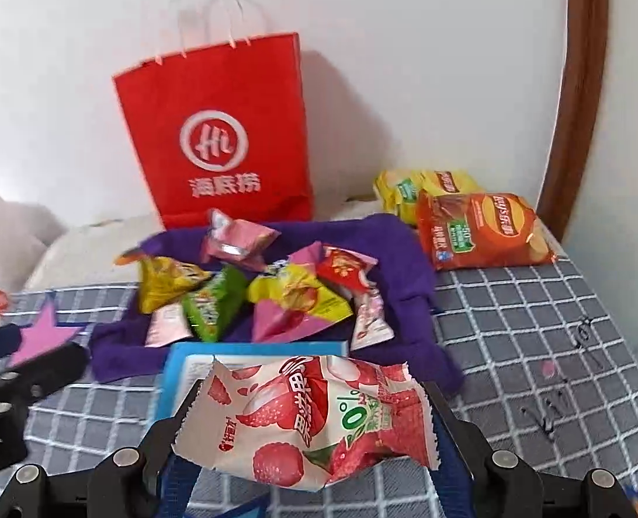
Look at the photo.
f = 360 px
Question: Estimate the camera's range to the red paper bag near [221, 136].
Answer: ~41.6 centimetres

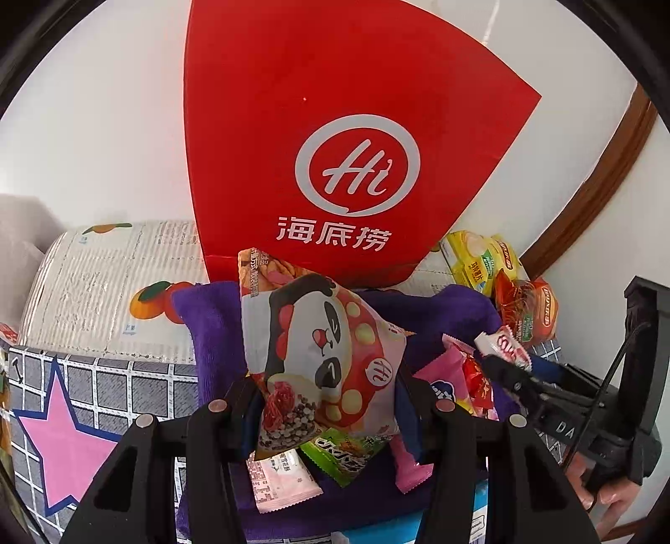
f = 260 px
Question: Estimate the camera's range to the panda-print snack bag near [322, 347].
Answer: ~9.2 centimetres

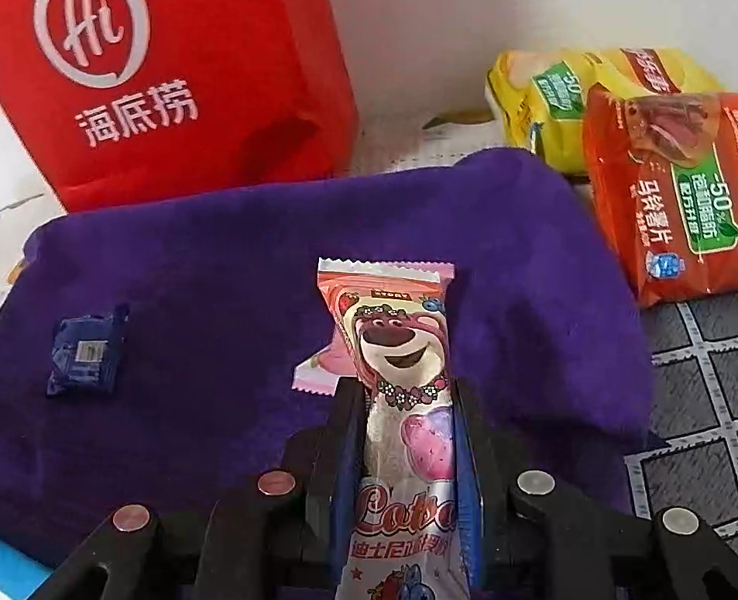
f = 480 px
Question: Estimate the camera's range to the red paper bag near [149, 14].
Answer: ~19.7 centimetres

